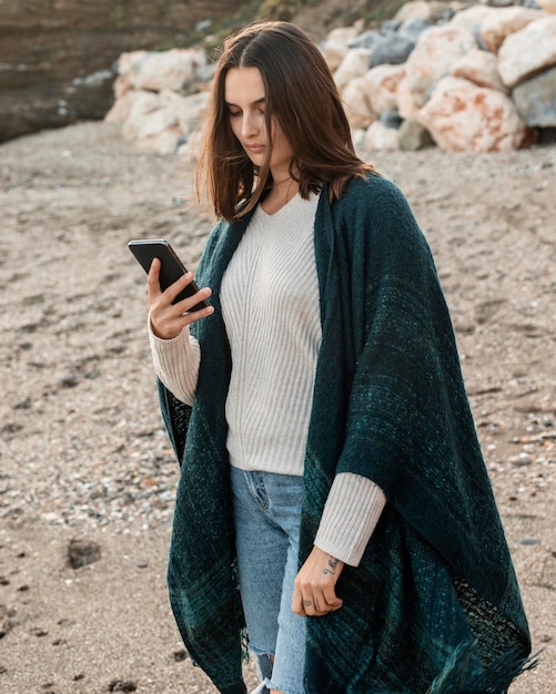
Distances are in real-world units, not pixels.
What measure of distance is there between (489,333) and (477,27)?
7.44m

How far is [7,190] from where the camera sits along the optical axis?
1148cm

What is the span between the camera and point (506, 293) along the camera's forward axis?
6.65 metres

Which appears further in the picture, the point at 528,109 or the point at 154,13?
the point at 154,13

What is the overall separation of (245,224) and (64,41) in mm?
19648

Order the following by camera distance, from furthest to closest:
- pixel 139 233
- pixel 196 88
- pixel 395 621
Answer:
pixel 196 88, pixel 139 233, pixel 395 621

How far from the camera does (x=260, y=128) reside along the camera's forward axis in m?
2.04

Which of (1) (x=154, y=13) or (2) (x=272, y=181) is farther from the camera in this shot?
(1) (x=154, y=13)

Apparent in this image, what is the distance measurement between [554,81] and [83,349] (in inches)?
259

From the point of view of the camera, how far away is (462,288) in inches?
271

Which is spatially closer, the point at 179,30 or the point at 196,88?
the point at 196,88

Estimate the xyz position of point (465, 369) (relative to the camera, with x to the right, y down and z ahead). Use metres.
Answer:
(1.22, 0.15, 5.74)

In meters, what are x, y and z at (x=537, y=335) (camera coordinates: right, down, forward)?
(1.74, -0.08, 5.91)

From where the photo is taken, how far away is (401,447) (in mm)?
1785

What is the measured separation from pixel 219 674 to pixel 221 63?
1.53 metres

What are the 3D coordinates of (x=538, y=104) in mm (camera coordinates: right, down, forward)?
(3035, -2822, 10281)

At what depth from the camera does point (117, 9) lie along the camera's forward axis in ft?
68.9

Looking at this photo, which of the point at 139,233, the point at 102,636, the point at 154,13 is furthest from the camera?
the point at 154,13

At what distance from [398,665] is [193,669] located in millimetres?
1712

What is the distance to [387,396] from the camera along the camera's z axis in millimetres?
1784

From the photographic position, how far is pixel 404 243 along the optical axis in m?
1.83

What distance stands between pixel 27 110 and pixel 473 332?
1369 centimetres

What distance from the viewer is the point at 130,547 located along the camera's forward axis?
4309mm
